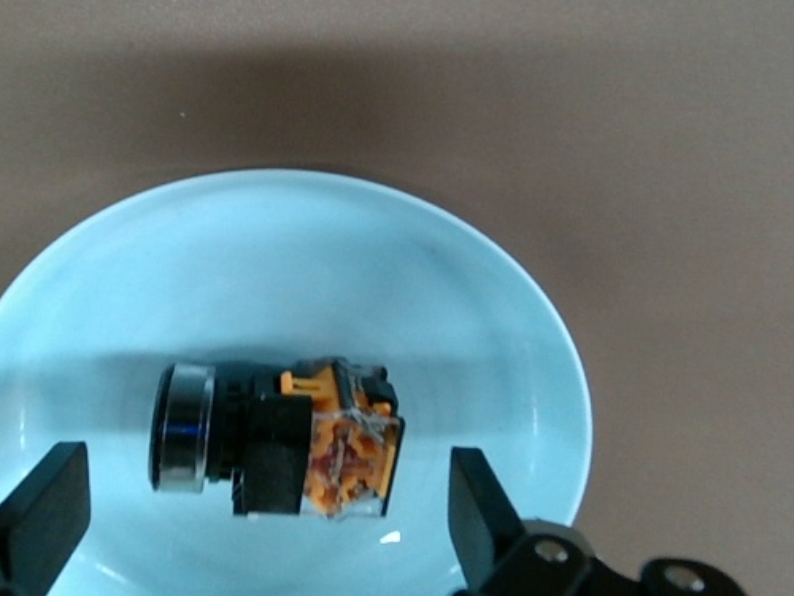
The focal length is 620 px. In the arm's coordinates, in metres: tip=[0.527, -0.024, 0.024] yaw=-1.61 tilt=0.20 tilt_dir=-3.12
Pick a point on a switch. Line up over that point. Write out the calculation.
Switch: at (280, 439)
Where the gripper would land: (274, 461)
Gap right in the image ≈ 0.002 m
Gap up in the image ≈ 0.006 m
Image right, in the arm's axes = (cos(yaw), sin(yaw)) = (cos(-1.61), sin(-1.61)) = (-0.039, -0.999)
Image up, in the arm's axes = (-sin(yaw), cos(yaw)) = (0.999, -0.039)
Move = gap right × image right + gap up × image up = 0.002 × (-0.039, -0.999) + 0.006 × (0.999, -0.039) = (0.006, -0.002) m
Goal = tip + move = (0.527, -0.024) + (0.006, -0.002) = (0.533, -0.026) m
Distance to move = √(0.006² + (-0.002)²) = 0.006 m
Lined up before the move (within 0.02 m)? 0.006 < 0.02, so yes
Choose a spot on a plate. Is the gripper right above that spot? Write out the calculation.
Plate: at (280, 259)
Where the gripper would land: (274, 461)
Gap right in the image ≈ 0.002 m
Gap up in the image ≈ 0.047 m
Image right, in the arm's axes = (cos(yaw), sin(yaw)) = (cos(-1.61), sin(-1.61)) = (-0.039, -0.999)
Image up, in the arm's axes = (-sin(yaw), cos(yaw)) = (0.999, -0.039)
Move = gap right × image right + gap up × image up = 0.002 × (-0.039, -0.999) + 0.047 × (0.999, -0.039) = (0.047, -0.004) m
Goal = tip + move = (0.527, -0.024) + (0.047, -0.004) = (0.574, -0.028) m
Distance to move = √(0.047² + (-0.004)²) = 0.047 m
Lined up (within 0.02 m)? 0.047 ≥ 0.02, so no
